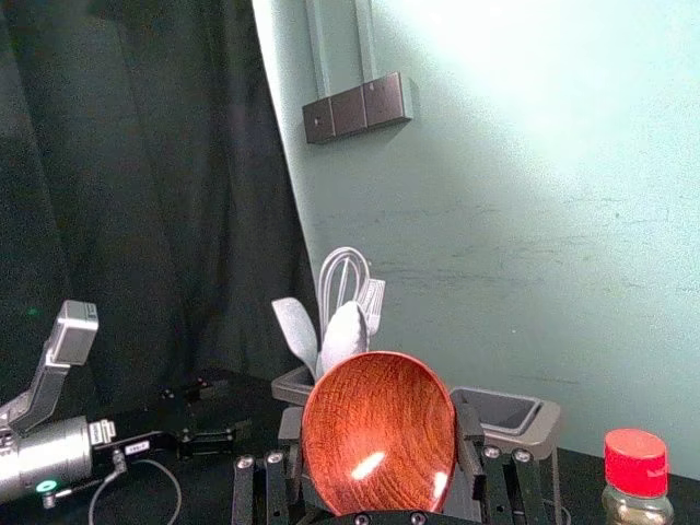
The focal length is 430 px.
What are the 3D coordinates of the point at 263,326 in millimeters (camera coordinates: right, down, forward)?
(-207, 151, 1035)

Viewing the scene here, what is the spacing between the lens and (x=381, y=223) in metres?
0.97

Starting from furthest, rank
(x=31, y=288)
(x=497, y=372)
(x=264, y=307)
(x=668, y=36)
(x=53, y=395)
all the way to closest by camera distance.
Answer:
(x=264, y=307)
(x=497, y=372)
(x=31, y=288)
(x=668, y=36)
(x=53, y=395)

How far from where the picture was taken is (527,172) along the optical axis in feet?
2.49

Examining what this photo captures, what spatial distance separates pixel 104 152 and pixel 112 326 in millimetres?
331

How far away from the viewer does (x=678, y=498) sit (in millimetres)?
413

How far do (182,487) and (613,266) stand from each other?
28.24 inches

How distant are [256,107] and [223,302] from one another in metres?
0.47

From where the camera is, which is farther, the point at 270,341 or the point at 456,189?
the point at 270,341

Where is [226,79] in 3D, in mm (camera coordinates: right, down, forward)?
(-281, -423, 984)

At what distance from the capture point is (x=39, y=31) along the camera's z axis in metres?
0.73

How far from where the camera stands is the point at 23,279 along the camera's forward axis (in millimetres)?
717

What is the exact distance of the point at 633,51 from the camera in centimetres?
63.8

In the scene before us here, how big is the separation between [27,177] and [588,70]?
36.85 inches

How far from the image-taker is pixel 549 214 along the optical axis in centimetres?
75.2

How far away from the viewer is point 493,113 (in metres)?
0.78

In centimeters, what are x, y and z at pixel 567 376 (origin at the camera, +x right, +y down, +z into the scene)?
(40.1, 20.9, 78.7)

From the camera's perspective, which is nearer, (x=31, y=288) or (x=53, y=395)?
(x=53, y=395)

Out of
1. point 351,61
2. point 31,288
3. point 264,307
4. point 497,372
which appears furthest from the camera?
point 264,307

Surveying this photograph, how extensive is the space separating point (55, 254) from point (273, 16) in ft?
2.35

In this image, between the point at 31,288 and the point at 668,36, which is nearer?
the point at 668,36

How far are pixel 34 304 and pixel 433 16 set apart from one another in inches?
34.81

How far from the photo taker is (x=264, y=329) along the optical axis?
1036 millimetres
